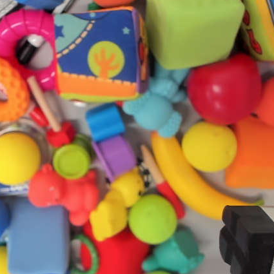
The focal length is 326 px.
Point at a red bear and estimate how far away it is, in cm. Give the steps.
Location: (62, 193)
Endpoints: (36, 173), (96, 204)
Size in the image = √((96 − 36)² + (204 − 173)²) = 68 px
Actual size ≈ 8.5 cm
Distance = focal length × actual size / size in the image = 326 × 8.5 / 68 = 40.8 cm
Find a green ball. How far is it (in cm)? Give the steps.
Location: (152, 218)
Endpoints: (136, 203), (170, 237)
Size in the image = √((170 − 136)² + (237 − 203)²) = 48 px
Actual size ≈ 6.0 cm
Distance = focal length × actual size / size in the image = 326 × 6.0 / 48 = 40.8 cm
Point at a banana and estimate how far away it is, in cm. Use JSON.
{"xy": [188, 180], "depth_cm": 41.0}
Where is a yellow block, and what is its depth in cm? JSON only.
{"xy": [272, 15], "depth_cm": 31.6}
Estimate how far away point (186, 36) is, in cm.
31.4
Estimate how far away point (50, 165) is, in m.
0.403
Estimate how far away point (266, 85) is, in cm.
37.9
